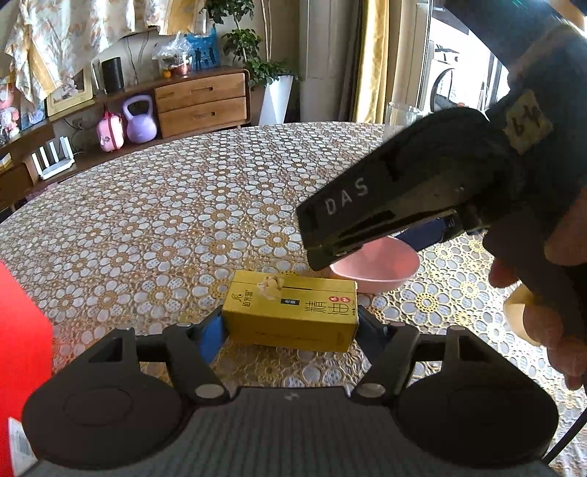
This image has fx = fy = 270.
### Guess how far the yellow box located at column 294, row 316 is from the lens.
4.8 inches

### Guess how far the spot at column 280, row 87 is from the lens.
57.0 inches

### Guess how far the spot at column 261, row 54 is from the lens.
54.4 inches

